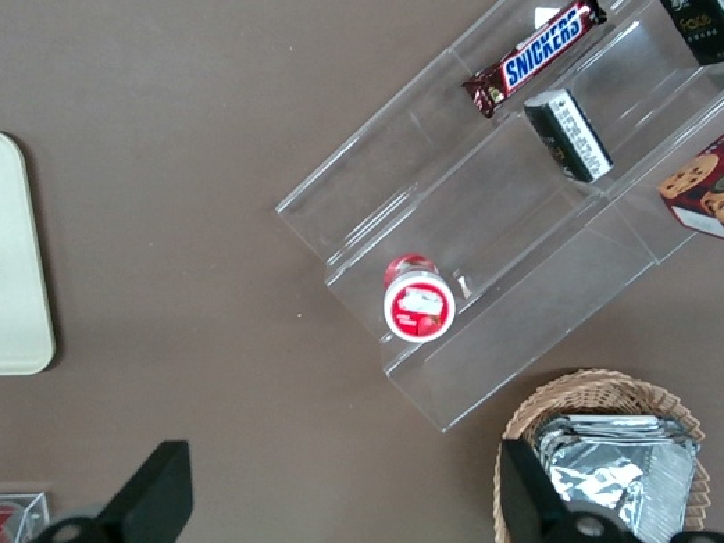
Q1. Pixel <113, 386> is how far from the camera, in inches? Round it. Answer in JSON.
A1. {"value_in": 24}

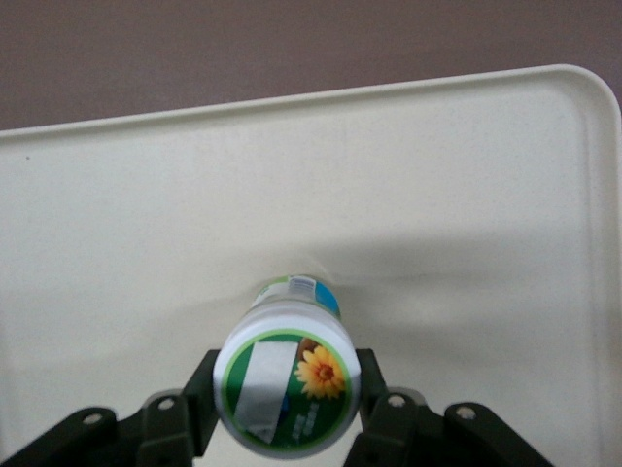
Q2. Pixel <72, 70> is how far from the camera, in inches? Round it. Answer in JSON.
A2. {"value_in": 8}

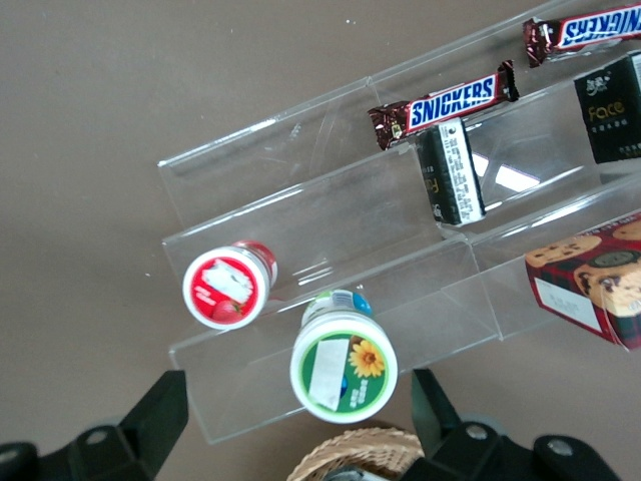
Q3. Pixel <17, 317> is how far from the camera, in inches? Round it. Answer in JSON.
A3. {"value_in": 17}

